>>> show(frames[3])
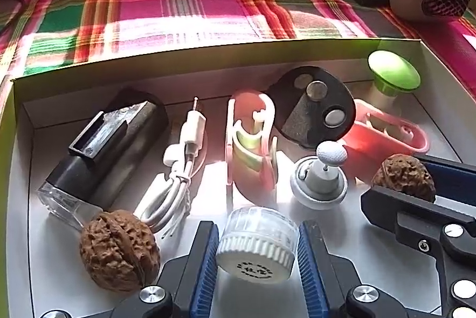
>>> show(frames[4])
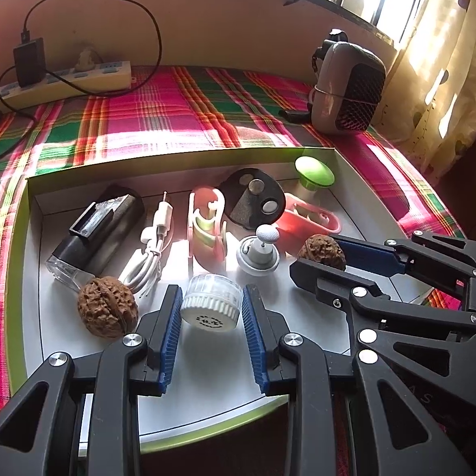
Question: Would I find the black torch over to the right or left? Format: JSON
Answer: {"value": "left"}

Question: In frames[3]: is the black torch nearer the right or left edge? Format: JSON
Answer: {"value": "left"}

